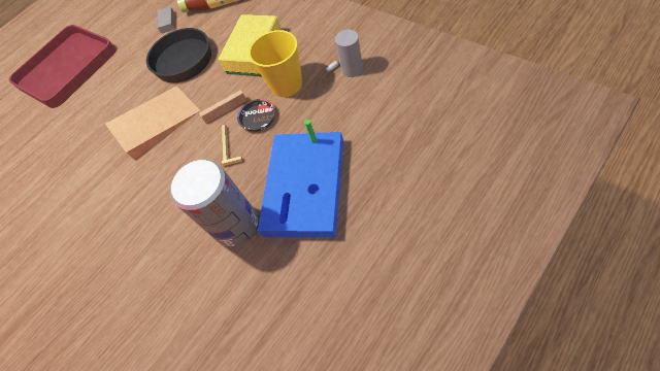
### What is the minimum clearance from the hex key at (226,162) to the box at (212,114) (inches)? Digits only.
1.0

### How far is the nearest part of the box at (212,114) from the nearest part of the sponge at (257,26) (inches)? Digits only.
1.8

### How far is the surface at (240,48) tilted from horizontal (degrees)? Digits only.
0

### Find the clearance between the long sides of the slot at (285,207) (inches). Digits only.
0.4

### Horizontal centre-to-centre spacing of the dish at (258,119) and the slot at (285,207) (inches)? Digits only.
7.3

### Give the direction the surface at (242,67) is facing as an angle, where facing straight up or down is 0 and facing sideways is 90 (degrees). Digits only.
90

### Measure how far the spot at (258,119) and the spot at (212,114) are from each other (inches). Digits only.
3.0

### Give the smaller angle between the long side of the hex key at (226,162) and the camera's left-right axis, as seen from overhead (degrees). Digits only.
80

